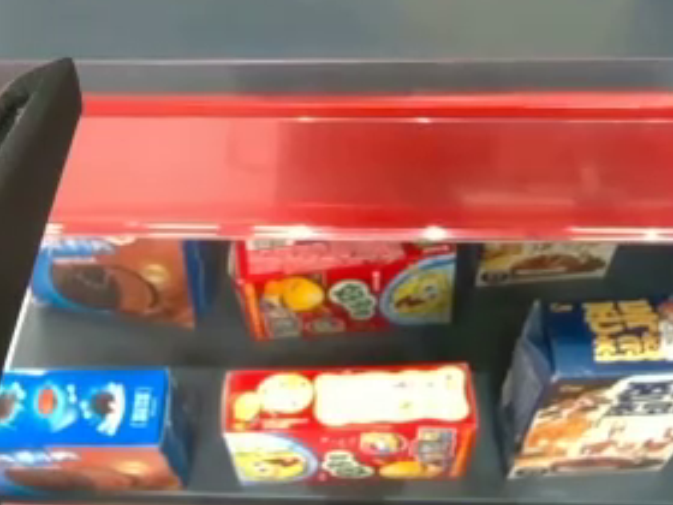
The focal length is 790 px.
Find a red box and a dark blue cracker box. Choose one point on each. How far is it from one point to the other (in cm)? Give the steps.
Red box: pixel (318, 422), depth ≈ 45.5 cm
Dark blue cracker box: pixel (90, 426), depth ≈ 45.7 cm
Gap in the image plane ≈ 13.3 cm
Depth gap = 45.7 - 45.5 = 0.2 cm
Distance = sqrt(gap in the image plane^2 + depth gap^2) = sqrt(13.3^2 + 0.2^2) = 13.3 cm
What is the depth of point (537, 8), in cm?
21.1
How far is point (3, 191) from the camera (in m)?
0.10
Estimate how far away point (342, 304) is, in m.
0.55
